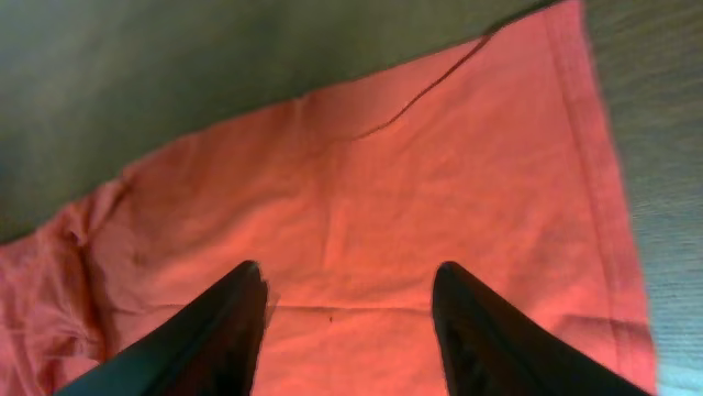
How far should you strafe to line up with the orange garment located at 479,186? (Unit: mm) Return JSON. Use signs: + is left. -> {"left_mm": -71}
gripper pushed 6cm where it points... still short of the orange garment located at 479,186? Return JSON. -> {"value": true}
